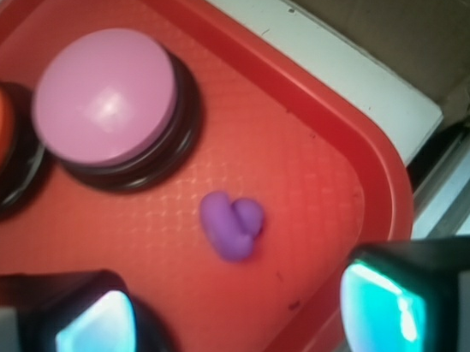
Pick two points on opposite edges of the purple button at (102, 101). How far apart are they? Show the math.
Actual span ≈ 6.9 cm
Edges: (52, 152), (158, 45)
Span in pixels = sqrt((158 - 52)^2 + (152 - 45)^2) = 151 px
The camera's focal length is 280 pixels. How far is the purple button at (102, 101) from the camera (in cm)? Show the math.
Distance from the camera = focal length * actual span / span in pixels = 280 * 6.9 / 151 = 12.8 cm
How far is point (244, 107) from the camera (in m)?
0.151
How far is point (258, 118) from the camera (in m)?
0.149
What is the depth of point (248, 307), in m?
0.134
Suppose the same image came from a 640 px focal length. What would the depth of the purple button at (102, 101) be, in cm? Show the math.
Distance from the camera = focal length * actual span / span in pixels = 640 * 6.9 / 151 = 29.2 cm
